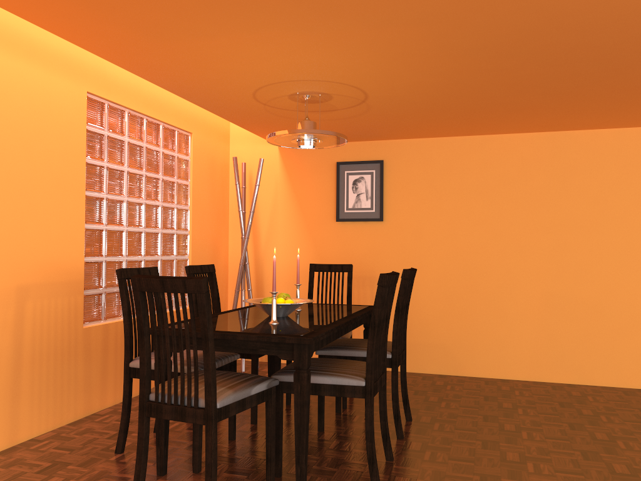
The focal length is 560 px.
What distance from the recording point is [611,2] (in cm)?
184

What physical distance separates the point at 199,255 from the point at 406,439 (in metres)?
2.11

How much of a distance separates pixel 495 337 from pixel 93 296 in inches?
104

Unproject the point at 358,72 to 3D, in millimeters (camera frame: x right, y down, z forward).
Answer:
(179, -780, 2578)

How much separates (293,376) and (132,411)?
1329mm

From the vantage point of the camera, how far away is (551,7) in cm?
188

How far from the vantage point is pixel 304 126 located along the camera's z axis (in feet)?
9.61

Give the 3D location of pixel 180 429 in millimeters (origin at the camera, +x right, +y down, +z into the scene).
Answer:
(-687, 929, 2724)

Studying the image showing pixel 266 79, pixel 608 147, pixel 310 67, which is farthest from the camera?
pixel 608 147

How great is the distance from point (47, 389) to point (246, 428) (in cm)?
98

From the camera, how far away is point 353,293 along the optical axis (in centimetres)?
420

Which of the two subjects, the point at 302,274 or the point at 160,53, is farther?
the point at 302,274

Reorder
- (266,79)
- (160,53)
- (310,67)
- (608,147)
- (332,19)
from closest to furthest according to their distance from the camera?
(332,19) < (160,53) < (310,67) < (266,79) < (608,147)

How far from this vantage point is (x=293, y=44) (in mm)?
2231

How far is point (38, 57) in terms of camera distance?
8.58 feet

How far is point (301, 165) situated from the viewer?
434cm

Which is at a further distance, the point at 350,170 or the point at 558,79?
the point at 350,170

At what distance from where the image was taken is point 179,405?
71.6 inches

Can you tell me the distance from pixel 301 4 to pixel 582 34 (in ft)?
3.56

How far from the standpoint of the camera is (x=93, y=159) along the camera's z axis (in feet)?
9.82

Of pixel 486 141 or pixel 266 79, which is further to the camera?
pixel 486 141

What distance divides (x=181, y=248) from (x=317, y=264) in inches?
39.0

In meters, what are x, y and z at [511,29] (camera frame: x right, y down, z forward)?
(0.71, -0.79, 2.06)
